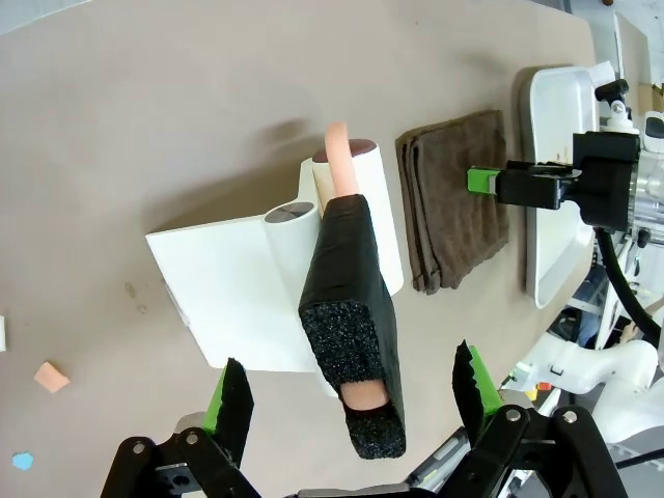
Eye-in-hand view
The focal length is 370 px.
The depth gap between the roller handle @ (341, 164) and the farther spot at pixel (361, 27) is 7cm.
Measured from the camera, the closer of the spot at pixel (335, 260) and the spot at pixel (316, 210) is the spot at pixel (335, 260).
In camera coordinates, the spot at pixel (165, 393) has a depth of 23cm.
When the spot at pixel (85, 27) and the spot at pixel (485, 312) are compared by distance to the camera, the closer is the spot at pixel (85, 27).
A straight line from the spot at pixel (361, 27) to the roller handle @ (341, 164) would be 16cm long.
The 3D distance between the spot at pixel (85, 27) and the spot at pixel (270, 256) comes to 17cm.
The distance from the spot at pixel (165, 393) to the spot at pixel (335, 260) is 19cm.
